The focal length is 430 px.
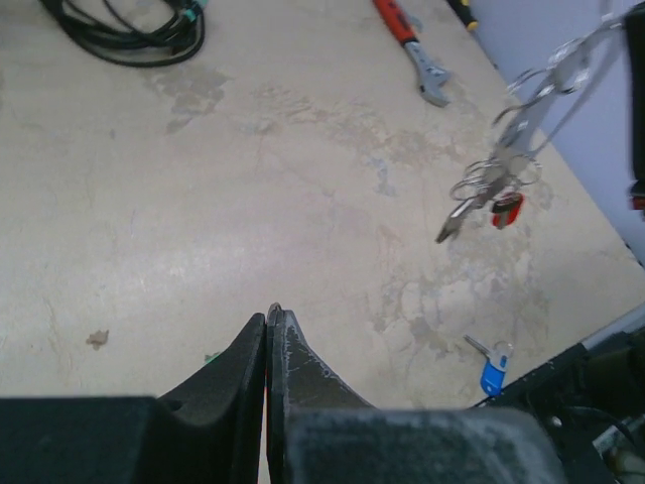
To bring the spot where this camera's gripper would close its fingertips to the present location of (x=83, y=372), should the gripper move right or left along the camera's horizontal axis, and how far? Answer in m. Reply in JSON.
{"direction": "left", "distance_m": 0.162}

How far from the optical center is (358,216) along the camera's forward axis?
18.92 inches

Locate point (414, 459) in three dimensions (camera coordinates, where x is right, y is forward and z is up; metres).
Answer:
(0.007, 0.032, -0.016)

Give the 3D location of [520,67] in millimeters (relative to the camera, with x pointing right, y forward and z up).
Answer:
(343, 770, 304)

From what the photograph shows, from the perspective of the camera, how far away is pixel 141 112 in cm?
43.9

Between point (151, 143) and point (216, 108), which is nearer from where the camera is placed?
point (151, 143)

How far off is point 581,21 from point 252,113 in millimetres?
541

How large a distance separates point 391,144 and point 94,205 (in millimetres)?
355

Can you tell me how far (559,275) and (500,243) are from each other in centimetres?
9.0

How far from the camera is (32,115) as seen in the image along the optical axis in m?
0.39

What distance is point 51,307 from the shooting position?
323 millimetres

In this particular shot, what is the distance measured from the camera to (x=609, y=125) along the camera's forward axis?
0.67 meters

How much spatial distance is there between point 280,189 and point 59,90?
0.24 meters

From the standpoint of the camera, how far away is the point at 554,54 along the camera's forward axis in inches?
28.29

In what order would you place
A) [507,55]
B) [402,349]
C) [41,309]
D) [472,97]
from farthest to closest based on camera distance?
[507,55]
[472,97]
[402,349]
[41,309]

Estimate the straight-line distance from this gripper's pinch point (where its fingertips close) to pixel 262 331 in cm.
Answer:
2.6

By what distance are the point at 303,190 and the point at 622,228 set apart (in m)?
0.53

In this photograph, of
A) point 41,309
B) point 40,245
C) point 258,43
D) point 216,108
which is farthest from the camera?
point 258,43

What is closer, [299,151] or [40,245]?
[40,245]

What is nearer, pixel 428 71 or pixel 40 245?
pixel 40 245

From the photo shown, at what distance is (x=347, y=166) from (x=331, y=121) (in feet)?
0.23

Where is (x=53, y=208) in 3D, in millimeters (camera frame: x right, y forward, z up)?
(-232, 359, 29)

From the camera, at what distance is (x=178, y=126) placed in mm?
448

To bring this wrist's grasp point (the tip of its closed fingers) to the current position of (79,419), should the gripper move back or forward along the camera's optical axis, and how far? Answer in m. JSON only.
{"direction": "back", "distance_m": 0.116}

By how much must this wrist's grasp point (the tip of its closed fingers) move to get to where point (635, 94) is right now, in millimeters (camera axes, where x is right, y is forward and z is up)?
(165, 66, 96)

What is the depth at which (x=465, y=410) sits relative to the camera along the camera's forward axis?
0.115ft

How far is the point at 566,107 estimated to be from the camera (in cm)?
71.7
